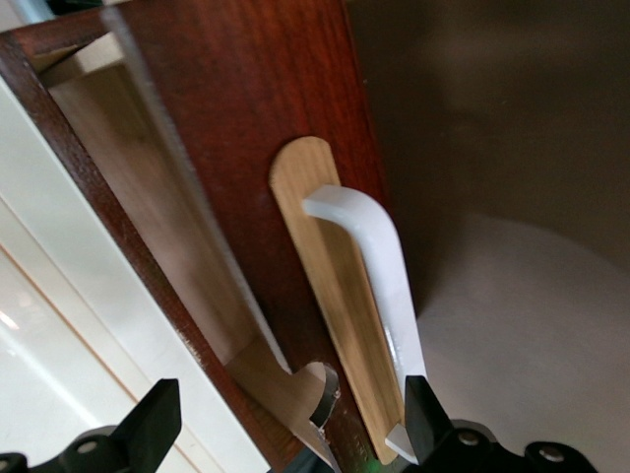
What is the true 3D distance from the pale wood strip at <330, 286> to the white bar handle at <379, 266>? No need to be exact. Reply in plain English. The white bar handle at <379, 266> lies at a distance from the pale wood strip at <330, 286> of about 31 millimetres.
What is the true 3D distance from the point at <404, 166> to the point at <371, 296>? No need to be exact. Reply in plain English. The point at <371, 296> lies at a distance from the point at <404, 166> of about 171 millimetres.
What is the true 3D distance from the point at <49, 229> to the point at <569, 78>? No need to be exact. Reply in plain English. The point at <569, 78> lies at a distance from the point at <49, 229> of about 275 millimetres.
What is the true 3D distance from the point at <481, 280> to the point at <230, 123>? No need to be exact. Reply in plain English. The point at <230, 123> lies at a distance from the point at <481, 280> of about 271 millimetres.
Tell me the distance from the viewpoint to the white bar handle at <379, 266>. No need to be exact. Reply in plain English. The white bar handle at <379, 266> sits 135 millimetres from the camera.
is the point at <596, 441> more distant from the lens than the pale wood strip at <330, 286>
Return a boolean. true
